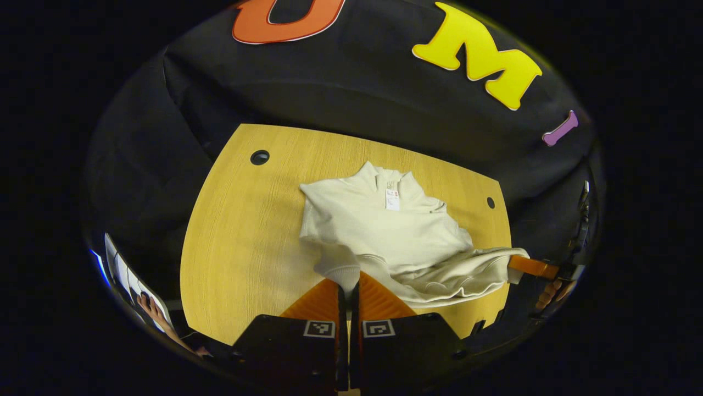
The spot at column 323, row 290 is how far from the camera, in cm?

10.3 cm

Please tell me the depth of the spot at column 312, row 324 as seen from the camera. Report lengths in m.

0.057 m

